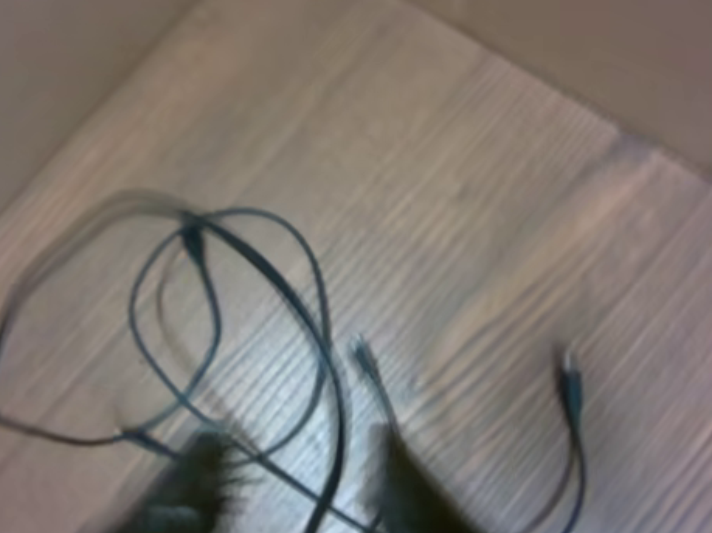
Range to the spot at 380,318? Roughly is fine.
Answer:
around 39 cm
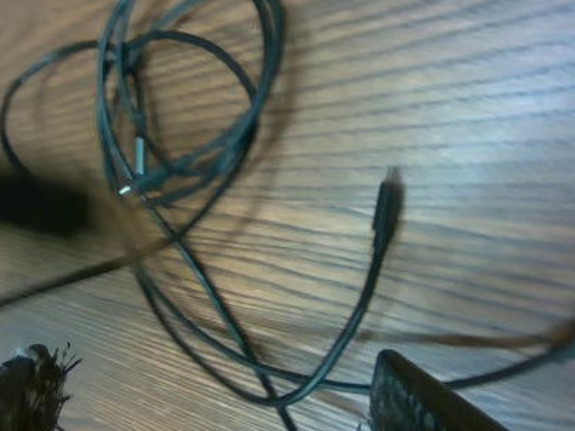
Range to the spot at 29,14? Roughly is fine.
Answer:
around 31 cm
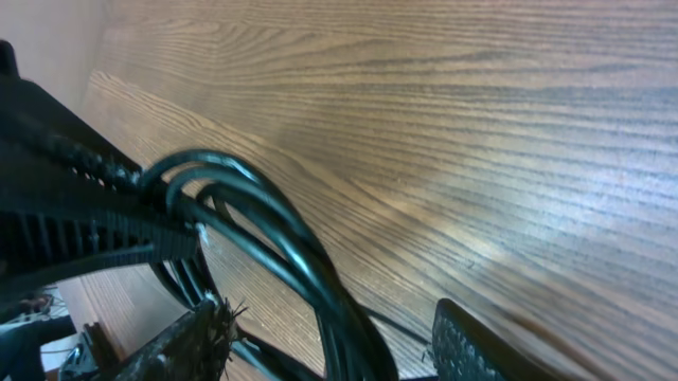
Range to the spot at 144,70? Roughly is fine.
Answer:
around 58 cm
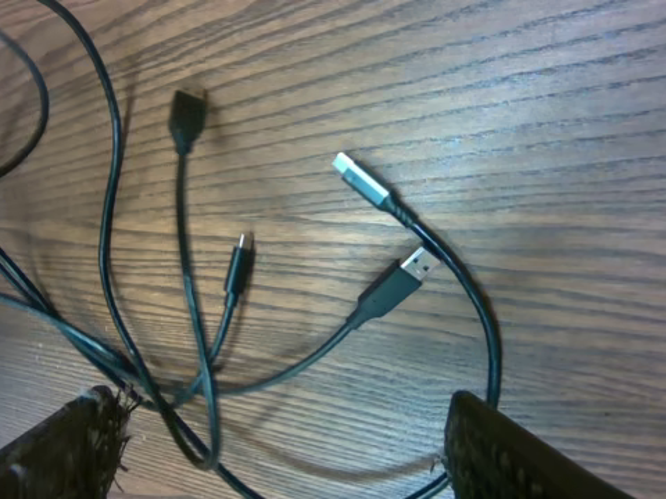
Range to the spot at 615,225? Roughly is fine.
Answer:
around 17 cm
